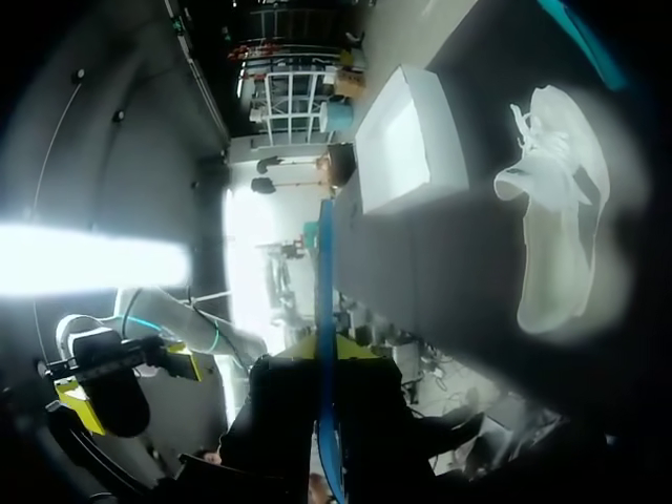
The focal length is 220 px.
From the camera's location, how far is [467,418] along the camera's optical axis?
976 millimetres

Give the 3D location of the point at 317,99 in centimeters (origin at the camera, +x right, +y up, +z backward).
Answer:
(-20.9, 279.7, -332.0)

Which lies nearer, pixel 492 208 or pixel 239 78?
pixel 492 208

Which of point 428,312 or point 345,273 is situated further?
point 345,273

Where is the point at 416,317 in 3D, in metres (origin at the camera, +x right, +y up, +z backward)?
(0.256, -0.189, -0.597)

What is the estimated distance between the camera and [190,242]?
150.46 inches

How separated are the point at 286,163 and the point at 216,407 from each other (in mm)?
5743

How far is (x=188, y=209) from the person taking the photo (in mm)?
3657

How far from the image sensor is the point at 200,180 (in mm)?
3982

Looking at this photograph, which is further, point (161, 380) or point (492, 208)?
point (161, 380)

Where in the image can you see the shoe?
[562, 210]

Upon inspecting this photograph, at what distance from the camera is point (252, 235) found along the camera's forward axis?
14.606ft

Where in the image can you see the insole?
(327, 316)

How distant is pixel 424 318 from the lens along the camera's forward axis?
1.809 ft

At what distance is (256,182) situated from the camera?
4405 mm

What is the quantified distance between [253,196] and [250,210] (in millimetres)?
308

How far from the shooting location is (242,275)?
4.399m

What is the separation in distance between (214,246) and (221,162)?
1927 millimetres

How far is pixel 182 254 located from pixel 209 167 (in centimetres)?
210.8
